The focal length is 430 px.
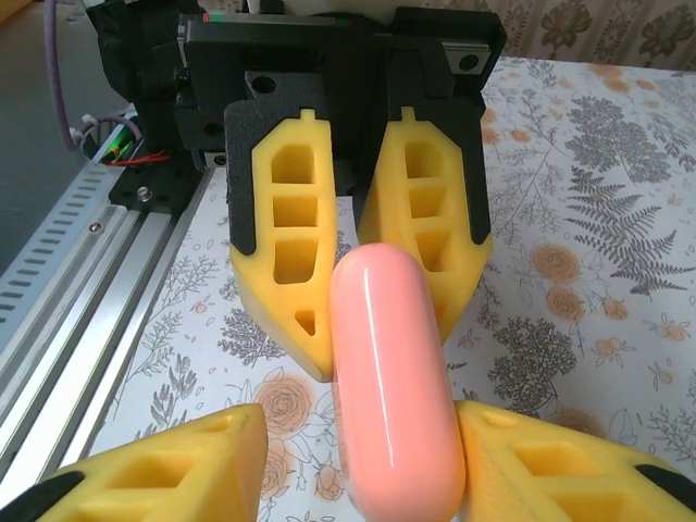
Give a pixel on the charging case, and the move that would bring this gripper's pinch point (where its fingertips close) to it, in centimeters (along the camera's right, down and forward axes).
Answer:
(393,381), offset (0.7, -1.3, -1.4)

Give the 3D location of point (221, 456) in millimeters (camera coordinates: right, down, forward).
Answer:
(-21, 32, 69)

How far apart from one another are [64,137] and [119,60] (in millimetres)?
88

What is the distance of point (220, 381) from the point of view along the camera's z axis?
0.292 m

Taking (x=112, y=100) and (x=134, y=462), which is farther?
(x=112, y=100)

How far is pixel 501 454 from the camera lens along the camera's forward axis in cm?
6.8

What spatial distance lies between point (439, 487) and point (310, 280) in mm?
51

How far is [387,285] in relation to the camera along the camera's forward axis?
0.088 meters

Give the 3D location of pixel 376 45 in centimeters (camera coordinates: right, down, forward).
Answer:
(0.7, -5.9, 11.5)

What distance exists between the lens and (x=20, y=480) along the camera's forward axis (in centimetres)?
25.2

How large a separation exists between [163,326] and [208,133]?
0.220 m

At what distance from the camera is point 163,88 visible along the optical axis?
1.169ft

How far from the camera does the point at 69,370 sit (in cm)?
29.4

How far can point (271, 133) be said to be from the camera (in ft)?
0.336

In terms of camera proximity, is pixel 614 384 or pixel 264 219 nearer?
pixel 264 219

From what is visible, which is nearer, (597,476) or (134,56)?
(597,476)

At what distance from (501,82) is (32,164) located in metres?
0.539

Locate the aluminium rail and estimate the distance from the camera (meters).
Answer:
[98,272], 0.345 meters

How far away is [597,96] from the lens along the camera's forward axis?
0.523m
